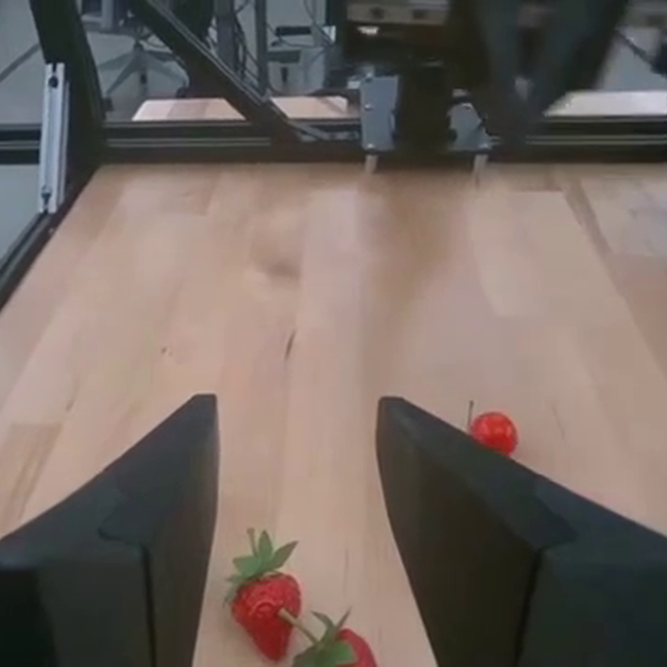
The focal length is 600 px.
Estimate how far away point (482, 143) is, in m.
0.607
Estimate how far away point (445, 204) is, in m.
0.565
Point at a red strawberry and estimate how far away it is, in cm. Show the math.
Pixel: (267, 593)
Edges: (232, 586), (300, 605)
Span in the image = sqrt((300 - 232)^2 + (605 - 586)^2) = 71 px
Physical span ≈ 3.3 cm
Distance = focal length * physical span / span in the image = 600 * 3.3 / 71 = 27.9 cm
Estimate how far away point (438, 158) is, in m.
0.633
